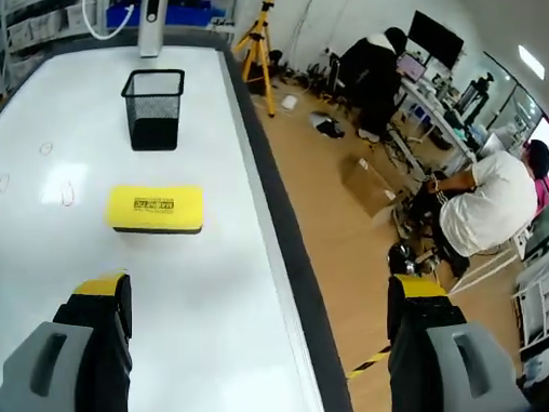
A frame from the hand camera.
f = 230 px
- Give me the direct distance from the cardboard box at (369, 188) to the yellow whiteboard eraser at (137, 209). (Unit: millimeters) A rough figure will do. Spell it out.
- one thousand four hundred thirty-six millimetres
